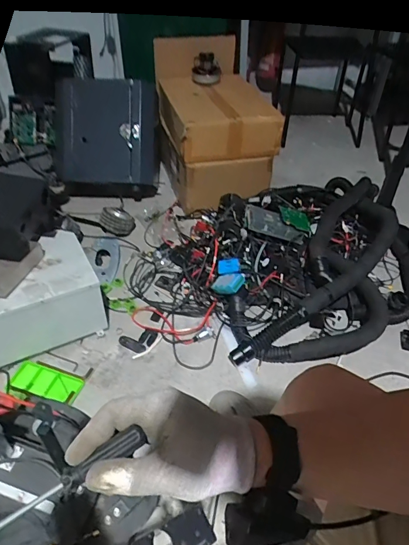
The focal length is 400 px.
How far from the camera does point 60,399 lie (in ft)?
3.34

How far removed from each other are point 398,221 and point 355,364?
2.144 ft

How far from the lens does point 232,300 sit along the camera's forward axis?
1.14 metres

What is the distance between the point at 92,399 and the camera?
102.3 cm

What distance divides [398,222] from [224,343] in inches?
32.36

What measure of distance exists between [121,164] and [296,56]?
925 millimetres

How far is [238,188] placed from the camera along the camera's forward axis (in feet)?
5.04

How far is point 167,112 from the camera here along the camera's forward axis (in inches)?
67.63

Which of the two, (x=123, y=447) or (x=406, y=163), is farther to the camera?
(x=406, y=163)

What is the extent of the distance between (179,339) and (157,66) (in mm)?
1169

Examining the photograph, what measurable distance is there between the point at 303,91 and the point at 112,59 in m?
1.02

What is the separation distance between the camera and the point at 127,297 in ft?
4.17

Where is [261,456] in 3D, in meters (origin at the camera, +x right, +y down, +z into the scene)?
(0.046, 0.150, 0.327)

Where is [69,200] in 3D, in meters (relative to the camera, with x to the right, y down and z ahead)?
(-0.568, -0.302, 1.686)

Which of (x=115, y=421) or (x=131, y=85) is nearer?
(x=115, y=421)

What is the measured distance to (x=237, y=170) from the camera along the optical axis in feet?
4.86

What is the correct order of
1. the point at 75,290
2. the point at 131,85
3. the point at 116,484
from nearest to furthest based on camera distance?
1. the point at 116,484
2. the point at 75,290
3. the point at 131,85

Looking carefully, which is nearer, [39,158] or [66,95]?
[39,158]

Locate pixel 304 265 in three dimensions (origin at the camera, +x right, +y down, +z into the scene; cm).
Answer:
(32.4, -2.4, 129.3)

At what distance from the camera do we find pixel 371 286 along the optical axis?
1.25 meters

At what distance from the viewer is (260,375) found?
1.09m

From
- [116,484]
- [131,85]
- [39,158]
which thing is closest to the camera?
[116,484]

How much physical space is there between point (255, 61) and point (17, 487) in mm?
2097
